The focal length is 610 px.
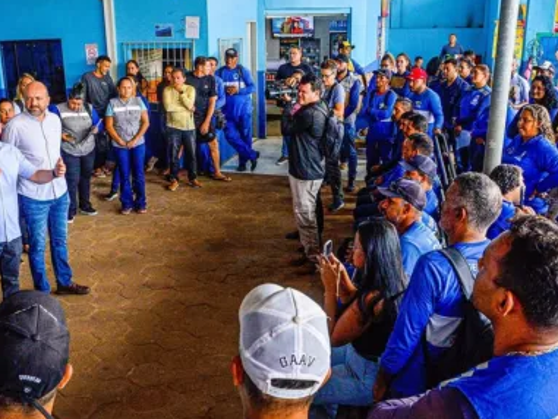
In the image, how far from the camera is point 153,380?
441 centimetres

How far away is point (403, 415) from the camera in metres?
1.86

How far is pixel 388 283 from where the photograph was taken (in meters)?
3.10

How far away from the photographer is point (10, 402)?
163 centimetres

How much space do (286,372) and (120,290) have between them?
15.3 ft

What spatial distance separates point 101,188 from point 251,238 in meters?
3.34

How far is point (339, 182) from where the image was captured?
7.98 m

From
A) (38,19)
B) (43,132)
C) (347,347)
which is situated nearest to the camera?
(347,347)

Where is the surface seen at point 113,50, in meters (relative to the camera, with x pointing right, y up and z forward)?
(-2.77, 2.66, 10.09)

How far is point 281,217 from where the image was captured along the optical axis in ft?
26.7

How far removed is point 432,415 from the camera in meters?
1.77

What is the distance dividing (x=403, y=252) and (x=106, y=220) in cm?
542

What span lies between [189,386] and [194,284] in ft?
5.90

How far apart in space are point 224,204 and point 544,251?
23.0ft

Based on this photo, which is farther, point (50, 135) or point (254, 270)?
point (254, 270)

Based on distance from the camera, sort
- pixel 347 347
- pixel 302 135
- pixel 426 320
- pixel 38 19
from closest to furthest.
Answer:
pixel 426 320
pixel 347 347
pixel 302 135
pixel 38 19

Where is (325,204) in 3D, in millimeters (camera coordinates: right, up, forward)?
(651, 71, 8665)

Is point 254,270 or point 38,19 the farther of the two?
point 38,19

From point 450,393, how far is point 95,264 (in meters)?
5.36

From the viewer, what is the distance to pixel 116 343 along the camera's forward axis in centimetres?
491

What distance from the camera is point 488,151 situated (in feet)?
13.7

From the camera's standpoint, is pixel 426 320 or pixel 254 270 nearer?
pixel 426 320

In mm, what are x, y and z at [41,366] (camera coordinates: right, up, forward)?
(-671, -446, 1685)
